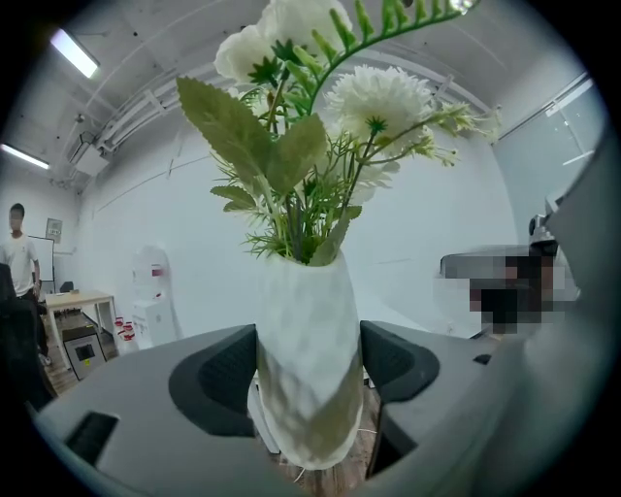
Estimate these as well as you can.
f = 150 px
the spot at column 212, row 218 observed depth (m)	1.24
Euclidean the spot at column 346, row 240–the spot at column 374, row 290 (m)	0.50
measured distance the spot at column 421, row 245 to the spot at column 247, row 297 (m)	1.67
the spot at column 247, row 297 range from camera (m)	1.16
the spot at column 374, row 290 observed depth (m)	1.18
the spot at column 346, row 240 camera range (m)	1.22
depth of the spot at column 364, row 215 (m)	1.24
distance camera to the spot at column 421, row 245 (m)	1.22
